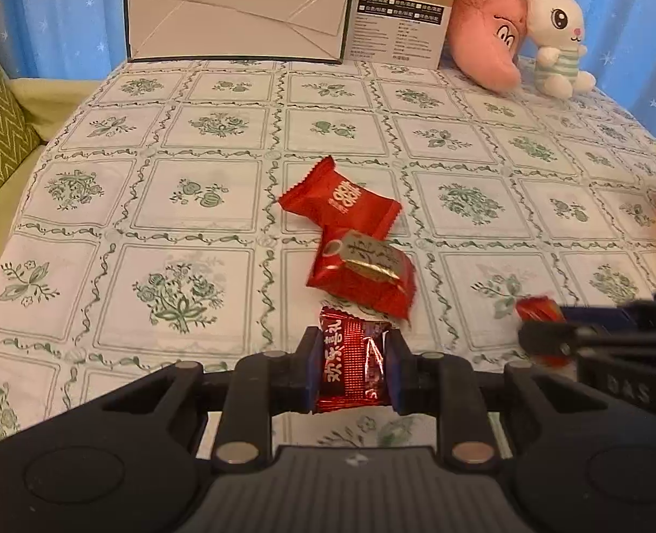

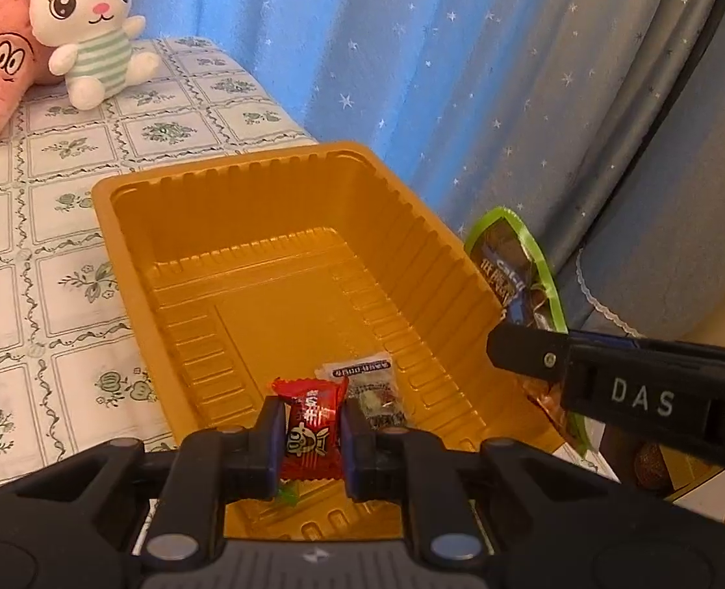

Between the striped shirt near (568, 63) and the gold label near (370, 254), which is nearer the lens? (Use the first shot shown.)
gold label
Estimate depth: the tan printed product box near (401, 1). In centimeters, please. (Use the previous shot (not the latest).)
41.8
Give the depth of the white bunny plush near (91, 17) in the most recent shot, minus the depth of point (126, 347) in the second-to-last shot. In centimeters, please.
18.2
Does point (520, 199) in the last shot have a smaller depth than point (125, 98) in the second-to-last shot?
nope
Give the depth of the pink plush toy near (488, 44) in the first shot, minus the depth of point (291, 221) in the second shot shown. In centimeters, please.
5.9
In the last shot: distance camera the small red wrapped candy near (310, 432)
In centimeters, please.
13.6
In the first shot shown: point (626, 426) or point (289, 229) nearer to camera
point (626, 426)
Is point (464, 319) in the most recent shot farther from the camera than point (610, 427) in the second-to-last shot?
yep
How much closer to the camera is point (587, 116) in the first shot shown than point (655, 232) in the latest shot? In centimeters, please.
49.6
